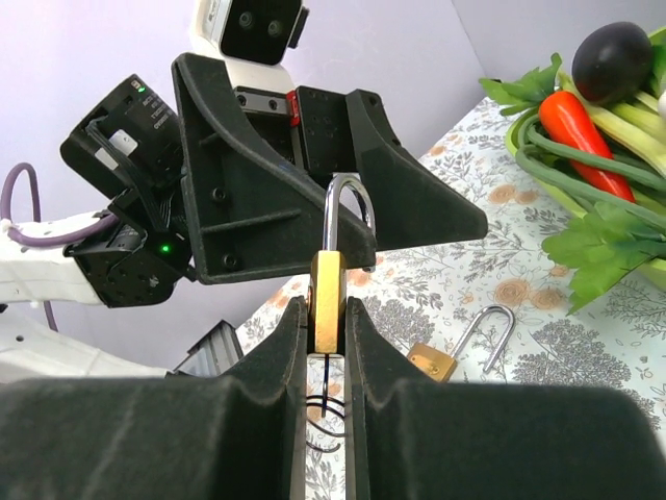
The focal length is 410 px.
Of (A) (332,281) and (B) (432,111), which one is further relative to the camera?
(B) (432,111)

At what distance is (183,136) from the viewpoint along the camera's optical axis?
174mm

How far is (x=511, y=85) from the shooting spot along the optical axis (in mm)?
524

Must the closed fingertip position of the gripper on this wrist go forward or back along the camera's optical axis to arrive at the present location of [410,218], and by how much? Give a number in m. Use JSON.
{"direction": "forward", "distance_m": 0.077}

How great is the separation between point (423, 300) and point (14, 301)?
1.425 feet

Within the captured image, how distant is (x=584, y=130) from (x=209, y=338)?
703mm

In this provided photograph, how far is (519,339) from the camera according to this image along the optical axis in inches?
16.64

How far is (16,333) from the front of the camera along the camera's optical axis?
1.295 feet

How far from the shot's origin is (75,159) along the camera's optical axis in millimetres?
253

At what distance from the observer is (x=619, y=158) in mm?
449

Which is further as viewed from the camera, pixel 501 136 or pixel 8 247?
pixel 501 136

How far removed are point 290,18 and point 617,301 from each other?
38.2 cm

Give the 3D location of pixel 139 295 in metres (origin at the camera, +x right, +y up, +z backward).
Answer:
(-0.144, -0.030, -0.303)

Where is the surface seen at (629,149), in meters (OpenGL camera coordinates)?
(0.321, 0.114, -0.438)

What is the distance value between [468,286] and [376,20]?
516 millimetres

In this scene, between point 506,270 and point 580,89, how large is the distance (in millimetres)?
222

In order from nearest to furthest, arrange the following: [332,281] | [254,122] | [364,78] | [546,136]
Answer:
[332,281]
[254,122]
[546,136]
[364,78]

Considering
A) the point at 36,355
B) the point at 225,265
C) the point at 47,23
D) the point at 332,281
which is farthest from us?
the point at 47,23

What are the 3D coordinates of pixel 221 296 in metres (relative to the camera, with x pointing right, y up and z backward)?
(-0.218, -0.081, -0.796)

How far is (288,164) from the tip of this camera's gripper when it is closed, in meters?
0.059

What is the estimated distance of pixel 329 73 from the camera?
0.726 meters

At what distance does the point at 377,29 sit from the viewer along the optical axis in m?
0.733

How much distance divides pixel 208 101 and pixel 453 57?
0.779m

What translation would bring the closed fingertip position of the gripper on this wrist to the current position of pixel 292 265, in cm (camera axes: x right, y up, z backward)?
(-1.5, 1.5, -1.3)

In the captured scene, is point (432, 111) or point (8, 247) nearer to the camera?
point (8, 247)

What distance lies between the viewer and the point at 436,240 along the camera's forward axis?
0.217m

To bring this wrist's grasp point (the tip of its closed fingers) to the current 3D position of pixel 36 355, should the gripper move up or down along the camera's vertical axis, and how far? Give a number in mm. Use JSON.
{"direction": "down", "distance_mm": 80}
